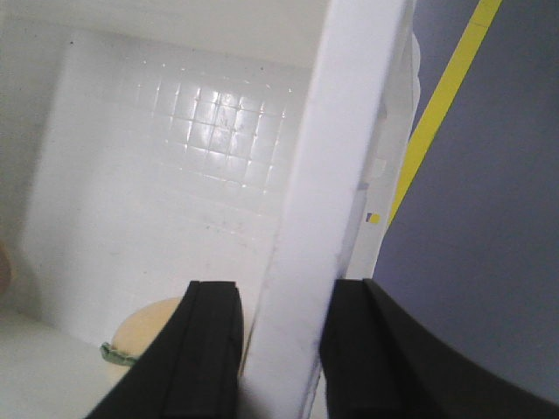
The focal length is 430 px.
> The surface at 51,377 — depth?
Approx. 37.7cm.
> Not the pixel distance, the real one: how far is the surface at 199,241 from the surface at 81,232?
Approx. 20.1cm.
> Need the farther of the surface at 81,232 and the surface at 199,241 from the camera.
The surface at 81,232.
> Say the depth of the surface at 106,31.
Approx. 44.8cm.
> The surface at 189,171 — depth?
Approx. 43.6cm.
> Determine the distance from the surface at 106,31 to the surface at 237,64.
Approx. 16.7cm.
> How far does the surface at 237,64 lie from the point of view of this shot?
Approx. 38.2cm.
